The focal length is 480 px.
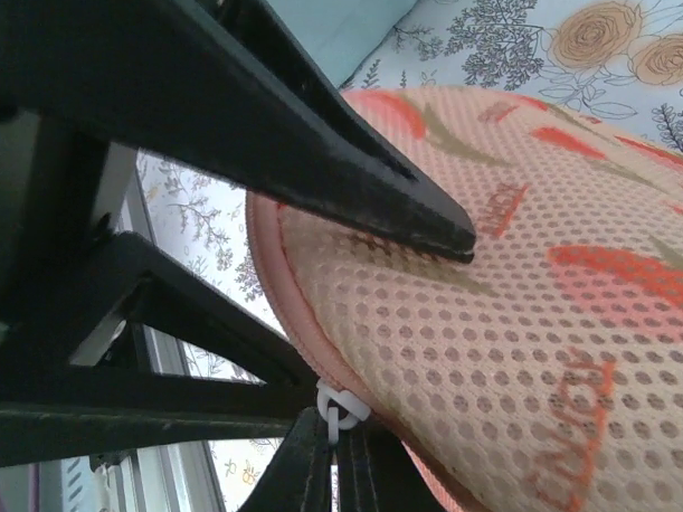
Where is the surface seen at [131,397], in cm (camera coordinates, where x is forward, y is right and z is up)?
(9.3, -4.1, -2.8)

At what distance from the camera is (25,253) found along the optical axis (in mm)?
98

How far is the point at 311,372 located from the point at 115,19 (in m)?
0.09

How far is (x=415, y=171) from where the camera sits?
3.76 inches

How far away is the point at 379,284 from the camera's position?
8.7cm

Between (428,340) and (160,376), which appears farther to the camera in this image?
(160,376)

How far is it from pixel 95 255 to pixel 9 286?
28mm

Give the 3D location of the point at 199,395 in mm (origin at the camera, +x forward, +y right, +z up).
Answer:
(101, -30, -30)

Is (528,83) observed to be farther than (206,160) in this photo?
Yes

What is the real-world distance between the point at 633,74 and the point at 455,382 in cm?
22.0

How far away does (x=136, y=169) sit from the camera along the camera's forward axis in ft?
1.66

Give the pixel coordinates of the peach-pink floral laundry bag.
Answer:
[551,304]

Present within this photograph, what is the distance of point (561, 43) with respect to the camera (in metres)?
0.26

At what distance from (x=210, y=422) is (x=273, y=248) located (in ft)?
0.12

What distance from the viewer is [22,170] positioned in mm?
75

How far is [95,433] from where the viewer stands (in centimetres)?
9.0

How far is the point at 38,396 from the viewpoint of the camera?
0.09m

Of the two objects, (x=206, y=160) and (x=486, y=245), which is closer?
(x=206, y=160)
